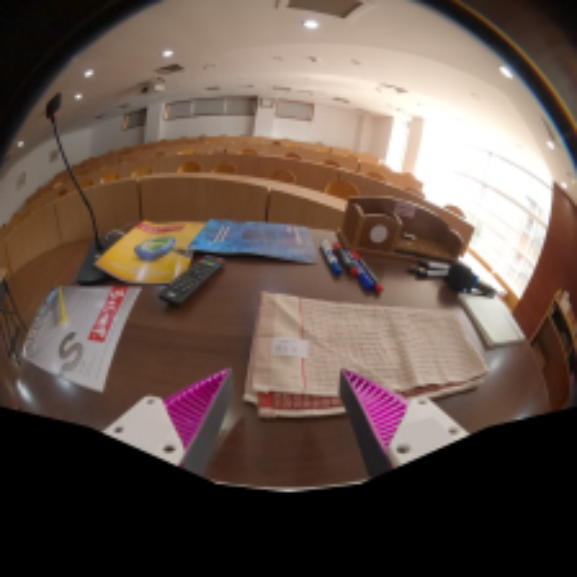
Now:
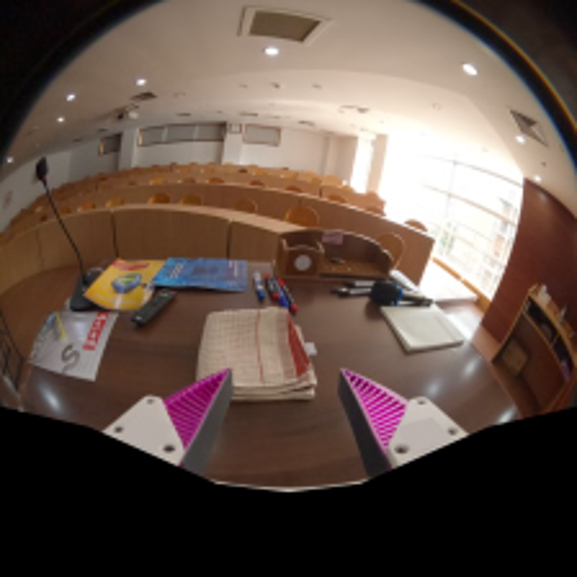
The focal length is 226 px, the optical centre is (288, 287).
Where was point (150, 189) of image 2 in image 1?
[179, 159]
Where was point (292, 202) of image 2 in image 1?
[331, 175]
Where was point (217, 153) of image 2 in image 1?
[248, 127]
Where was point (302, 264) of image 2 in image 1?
[378, 235]
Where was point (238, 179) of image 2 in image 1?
[272, 151]
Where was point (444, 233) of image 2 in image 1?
[478, 222]
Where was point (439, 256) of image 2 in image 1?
[472, 245]
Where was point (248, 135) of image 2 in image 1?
[280, 110]
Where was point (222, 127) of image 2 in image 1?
[253, 101]
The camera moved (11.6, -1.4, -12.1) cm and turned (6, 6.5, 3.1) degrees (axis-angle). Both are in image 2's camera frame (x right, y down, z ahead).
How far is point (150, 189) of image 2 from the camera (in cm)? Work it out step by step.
Same point in image 1: (179, 159)
Lens distortion: too large to triangulate
Depth by eye ≈ 291.0 cm
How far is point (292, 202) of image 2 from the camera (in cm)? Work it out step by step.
Same point in image 1: (331, 175)
Lens distortion: too large to triangulate
Depth by eye ≈ 289.5 cm
